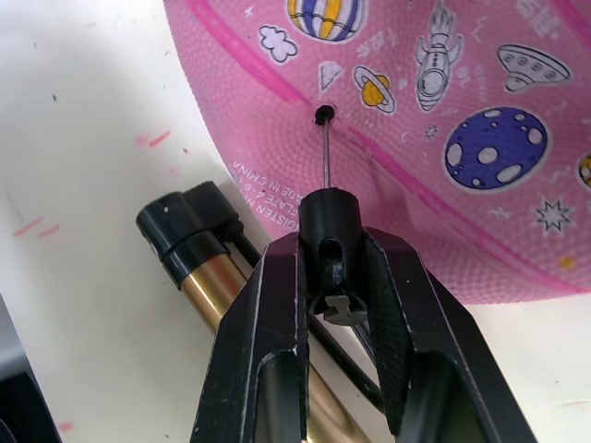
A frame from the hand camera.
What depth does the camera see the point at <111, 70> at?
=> ~0.229 metres
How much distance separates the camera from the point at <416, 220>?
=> ~0.112 metres
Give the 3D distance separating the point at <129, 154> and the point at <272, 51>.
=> ~0.142 metres
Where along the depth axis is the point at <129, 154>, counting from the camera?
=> ~0.217 metres
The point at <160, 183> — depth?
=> ~0.210 metres
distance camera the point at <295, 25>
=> ~0.109 metres
